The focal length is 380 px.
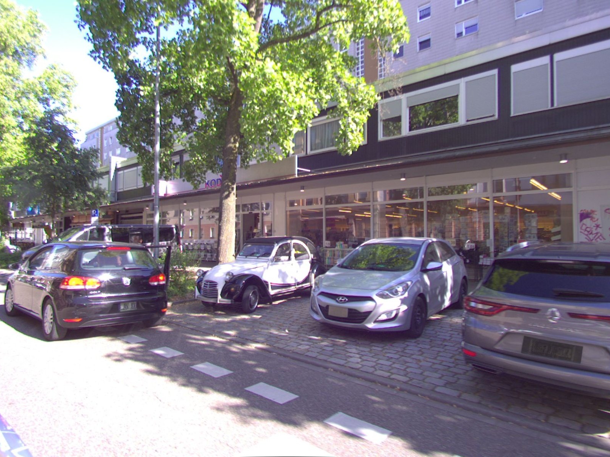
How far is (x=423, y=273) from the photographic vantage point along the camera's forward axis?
6094 mm

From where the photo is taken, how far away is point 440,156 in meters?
11.2

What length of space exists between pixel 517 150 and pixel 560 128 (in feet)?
7.50

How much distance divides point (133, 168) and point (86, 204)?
7126mm

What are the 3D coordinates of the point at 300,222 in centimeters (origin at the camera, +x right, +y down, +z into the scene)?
(-21, -29, 1972)

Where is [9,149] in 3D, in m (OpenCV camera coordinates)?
(-19.10, -4.97, 23.89)

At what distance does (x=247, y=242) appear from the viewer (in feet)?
29.3

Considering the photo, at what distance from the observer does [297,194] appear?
17.4 metres

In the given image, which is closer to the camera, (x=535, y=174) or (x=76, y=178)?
(x=535, y=174)

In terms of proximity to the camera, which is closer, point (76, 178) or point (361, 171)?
point (361, 171)

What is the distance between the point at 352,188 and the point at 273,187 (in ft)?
10.9

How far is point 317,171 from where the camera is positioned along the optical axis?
16801 mm

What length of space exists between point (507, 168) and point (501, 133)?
109 cm

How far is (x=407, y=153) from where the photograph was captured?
46.2ft

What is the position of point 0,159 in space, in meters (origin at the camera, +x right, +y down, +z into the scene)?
(-20.45, -4.49, 24.80)

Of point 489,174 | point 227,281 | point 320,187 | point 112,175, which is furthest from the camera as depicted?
point 112,175

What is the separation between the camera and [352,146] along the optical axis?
1100 cm

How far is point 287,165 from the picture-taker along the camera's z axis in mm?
15186

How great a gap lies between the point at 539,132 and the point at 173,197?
1671 cm

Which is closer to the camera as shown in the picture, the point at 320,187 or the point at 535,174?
the point at 535,174

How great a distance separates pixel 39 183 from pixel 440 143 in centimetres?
2178

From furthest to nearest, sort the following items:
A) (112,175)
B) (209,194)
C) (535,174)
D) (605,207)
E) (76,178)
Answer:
(112,175)
(76,178)
(209,194)
(535,174)
(605,207)

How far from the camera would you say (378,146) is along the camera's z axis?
14.8 meters
